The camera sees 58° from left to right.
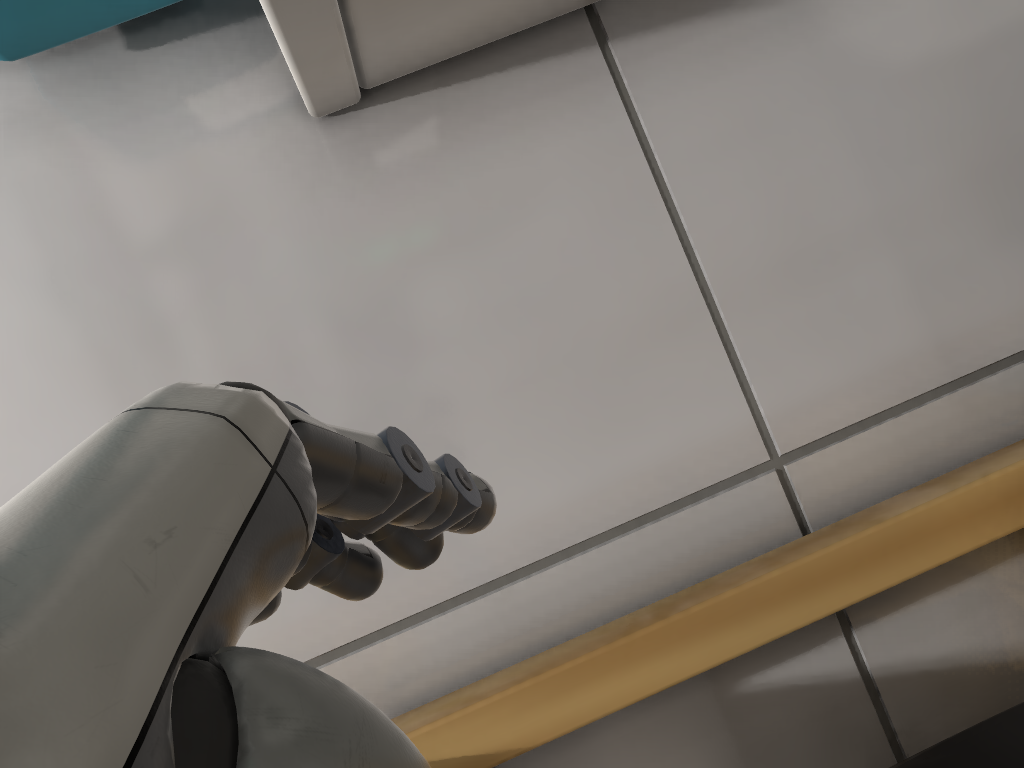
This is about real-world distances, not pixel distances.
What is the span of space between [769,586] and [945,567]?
0.284 ft

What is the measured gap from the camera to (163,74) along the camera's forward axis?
33.6 cm

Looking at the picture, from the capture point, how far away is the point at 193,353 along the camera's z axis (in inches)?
13.15

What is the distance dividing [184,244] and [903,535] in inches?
10.75

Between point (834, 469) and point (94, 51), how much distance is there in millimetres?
312

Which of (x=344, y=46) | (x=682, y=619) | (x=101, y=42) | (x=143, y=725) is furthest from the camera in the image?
(x=101, y=42)

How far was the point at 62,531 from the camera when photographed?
96mm

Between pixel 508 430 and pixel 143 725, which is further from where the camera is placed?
pixel 508 430

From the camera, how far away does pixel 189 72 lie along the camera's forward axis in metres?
0.34

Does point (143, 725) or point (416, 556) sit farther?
point (416, 556)

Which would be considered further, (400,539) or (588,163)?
(588,163)

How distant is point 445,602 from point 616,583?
6.3cm

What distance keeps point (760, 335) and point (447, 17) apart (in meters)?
0.16

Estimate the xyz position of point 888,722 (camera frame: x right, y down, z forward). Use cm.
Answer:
(14.2, 12.8, 35.1)

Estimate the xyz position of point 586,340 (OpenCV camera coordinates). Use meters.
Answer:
(0.028, -0.016, 0.345)

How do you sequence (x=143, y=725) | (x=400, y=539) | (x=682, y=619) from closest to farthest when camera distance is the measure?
1. (x=143, y=725)
2. (x=400, y=539)
3. (x=682, y=619)

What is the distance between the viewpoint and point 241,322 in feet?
1.10

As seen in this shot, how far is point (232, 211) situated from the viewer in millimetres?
337

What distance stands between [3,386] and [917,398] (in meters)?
0.34

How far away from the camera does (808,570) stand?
1.038 ft

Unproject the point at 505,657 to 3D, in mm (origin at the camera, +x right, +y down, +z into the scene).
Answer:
(-2, 100, 339)

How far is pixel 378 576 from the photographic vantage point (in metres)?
0.23

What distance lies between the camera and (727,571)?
33.7 cm
